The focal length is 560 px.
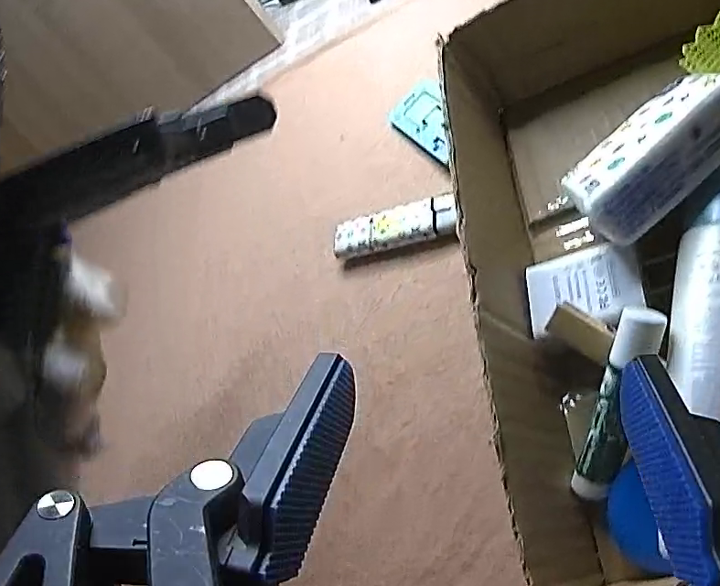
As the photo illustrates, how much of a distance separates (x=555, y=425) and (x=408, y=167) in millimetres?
182

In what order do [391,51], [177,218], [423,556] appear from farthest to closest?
[177,218]
[391,51]
[423,556]

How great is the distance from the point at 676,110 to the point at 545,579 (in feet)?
0.537

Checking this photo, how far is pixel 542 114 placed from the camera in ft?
0.881

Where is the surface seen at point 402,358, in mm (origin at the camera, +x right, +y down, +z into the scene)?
(20, 32, 278)

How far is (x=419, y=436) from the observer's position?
256 millimetres

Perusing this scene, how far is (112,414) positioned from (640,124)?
1.441ft

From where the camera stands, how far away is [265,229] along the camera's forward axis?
1.278ft

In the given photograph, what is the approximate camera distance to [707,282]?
15.7 centimetres

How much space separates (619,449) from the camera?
17.2 centimetres

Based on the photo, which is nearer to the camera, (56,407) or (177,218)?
(56,407)

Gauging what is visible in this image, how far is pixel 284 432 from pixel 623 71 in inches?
9.75

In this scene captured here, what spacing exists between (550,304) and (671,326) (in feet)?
0.172

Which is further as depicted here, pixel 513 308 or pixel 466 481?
pixel 466 481

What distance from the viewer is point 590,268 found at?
0.202 m

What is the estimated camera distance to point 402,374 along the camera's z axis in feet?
0.899

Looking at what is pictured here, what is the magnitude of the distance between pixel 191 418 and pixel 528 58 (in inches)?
12.01

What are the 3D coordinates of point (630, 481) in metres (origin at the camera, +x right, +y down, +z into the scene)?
(0.087, 0.066, 0.167)

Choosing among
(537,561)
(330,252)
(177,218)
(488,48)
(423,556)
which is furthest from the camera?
(177,218)

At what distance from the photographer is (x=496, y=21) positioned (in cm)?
24.3

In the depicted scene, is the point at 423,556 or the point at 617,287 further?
the point at 423,556

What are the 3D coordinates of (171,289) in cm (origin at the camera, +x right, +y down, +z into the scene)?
(-15.4, 0.1, 44.2)

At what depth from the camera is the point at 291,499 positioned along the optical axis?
86mm
